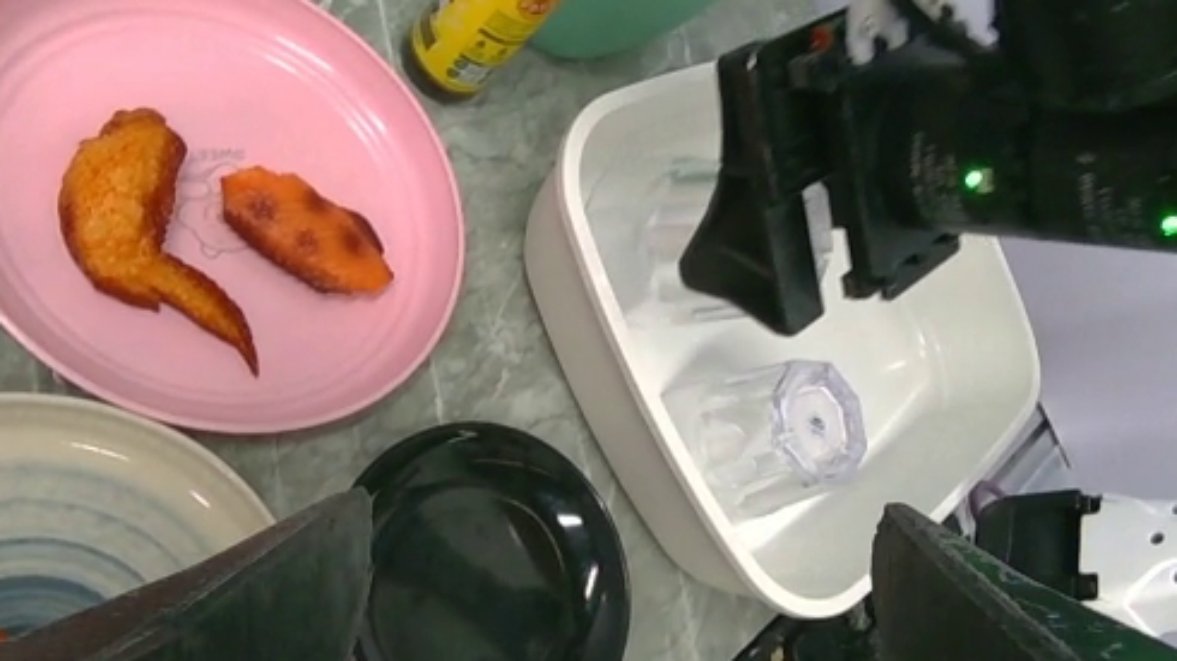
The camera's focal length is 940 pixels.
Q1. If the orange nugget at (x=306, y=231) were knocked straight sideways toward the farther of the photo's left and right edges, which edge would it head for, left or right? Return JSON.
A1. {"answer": "right"}

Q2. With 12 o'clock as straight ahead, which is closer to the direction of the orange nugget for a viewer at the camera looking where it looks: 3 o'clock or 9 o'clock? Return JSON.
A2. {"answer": "9 o'clock"}

